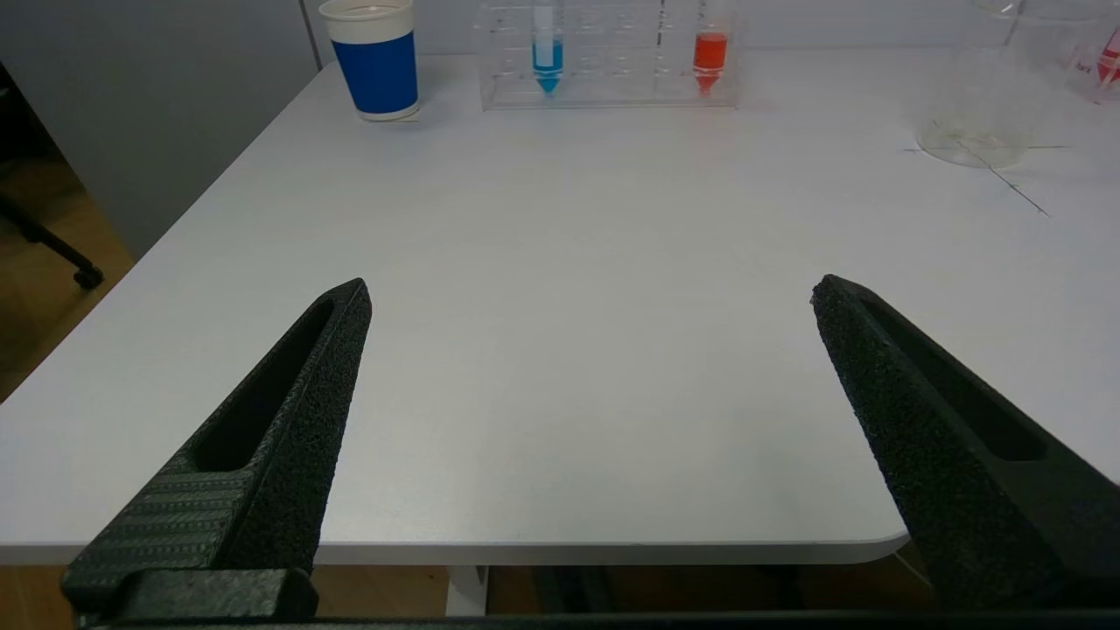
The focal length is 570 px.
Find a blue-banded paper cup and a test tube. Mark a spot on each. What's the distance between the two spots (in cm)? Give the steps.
Blue-banded paper cup: at (390, 84), depth: about 49.5 cm
Test tube: at (549, 42), depth: about 50.6 cm
Offset across the image: about 14.6 cm
Depth offset = 50.6 - 49.5 = 1.1 cm
Distance = sqrt(offset across the image^2 + depth offset^2) = sqrt(14.6^2 + 1.1^2) = 14.6 cm
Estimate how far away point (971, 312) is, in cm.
30.0
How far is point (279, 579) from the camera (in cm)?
5.8
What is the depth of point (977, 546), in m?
0.073
